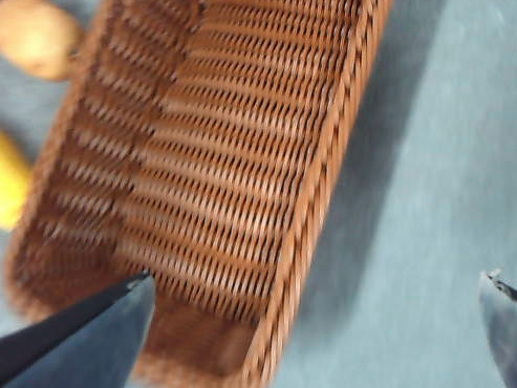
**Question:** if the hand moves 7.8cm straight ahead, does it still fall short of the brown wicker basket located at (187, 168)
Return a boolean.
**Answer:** True

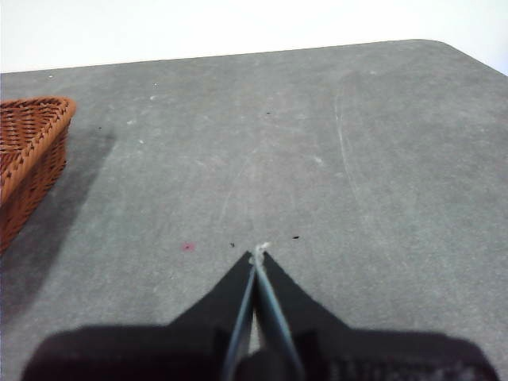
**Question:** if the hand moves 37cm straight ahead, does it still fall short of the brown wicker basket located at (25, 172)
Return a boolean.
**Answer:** False

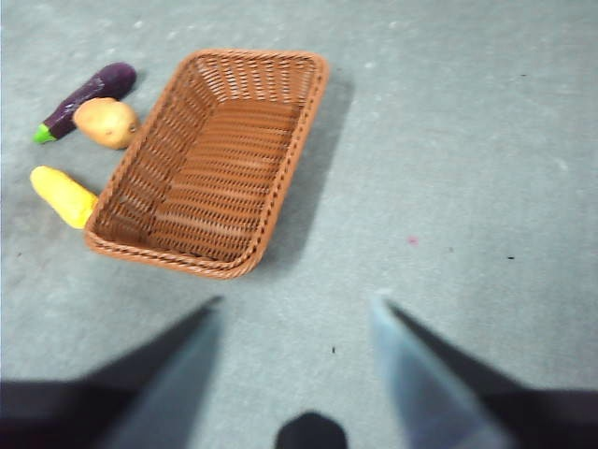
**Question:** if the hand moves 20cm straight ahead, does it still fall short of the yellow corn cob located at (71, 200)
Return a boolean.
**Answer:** True

